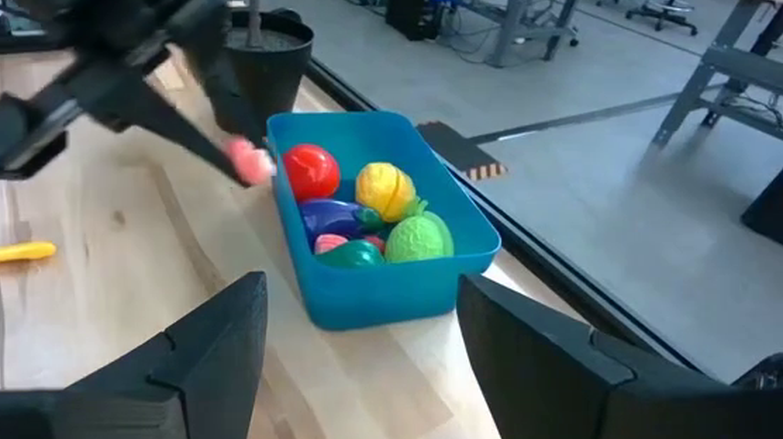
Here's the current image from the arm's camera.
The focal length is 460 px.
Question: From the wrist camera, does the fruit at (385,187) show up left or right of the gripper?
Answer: I'm going with right.

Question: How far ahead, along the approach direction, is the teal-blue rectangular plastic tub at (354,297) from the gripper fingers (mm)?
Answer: Roughly 146 mm.

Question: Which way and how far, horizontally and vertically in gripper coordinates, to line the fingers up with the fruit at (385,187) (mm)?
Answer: In the tool frame, pointing the fingers straight at the fruit at (385,187) calls for a shift of 33 mm to the right and 54 mm down.

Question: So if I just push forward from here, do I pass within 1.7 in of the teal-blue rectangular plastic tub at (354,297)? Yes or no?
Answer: No

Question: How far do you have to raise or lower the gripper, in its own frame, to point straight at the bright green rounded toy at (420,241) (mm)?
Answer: In the end effector's frame, the vertical correction needed to align with the bright green rounded toy at (420,241) is 72 mm down.

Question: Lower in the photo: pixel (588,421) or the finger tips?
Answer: In the photo, pixel (588,421) appears lower than the finger tips.

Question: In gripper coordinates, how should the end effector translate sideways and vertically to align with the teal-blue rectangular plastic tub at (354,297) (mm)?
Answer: It's 4 mm to the right and 89 mm down in the gripper's frame.

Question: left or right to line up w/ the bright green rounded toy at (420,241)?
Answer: My answer: right.

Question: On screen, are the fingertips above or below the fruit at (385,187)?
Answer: The fingertips appear below the fruit at (385,187) in the photo.

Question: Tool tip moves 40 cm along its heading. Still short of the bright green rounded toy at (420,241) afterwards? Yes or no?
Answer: No

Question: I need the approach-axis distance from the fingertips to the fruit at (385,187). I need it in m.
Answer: 0.255 m or so.

